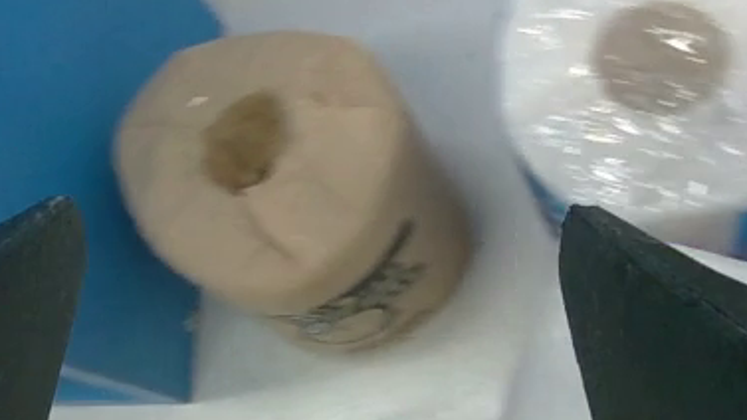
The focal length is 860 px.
The printed tan roll located at <288, 193> has a width of 95 millimetres.
The maximum extent of the printed tan roll located at <288, 193> is roughly 134 millimetres.
The estimated depth of the printed tan roll located at <288, 193> from the camera is 280 millimetres.
